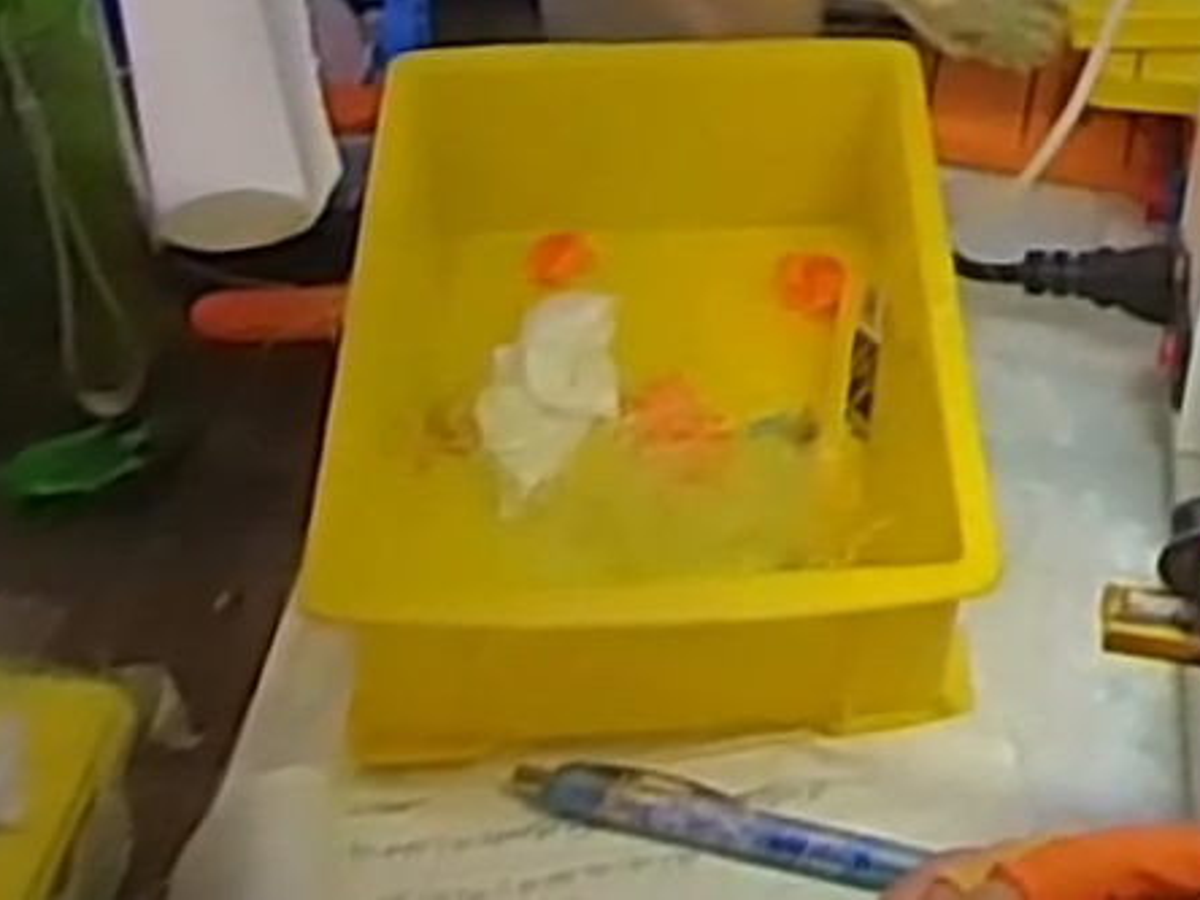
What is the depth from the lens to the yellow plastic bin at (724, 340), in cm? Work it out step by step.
Edges: (638, 42), (638, 742)
Physical size across the line of sight ~ 21.9 cm
Size in pixels = 742 - 42 = 700 px
Focal length ~ 2030 px
Depth = focal length * physical size / size in pixels = 2030 * 21.9 / 700 = 63.5 cm
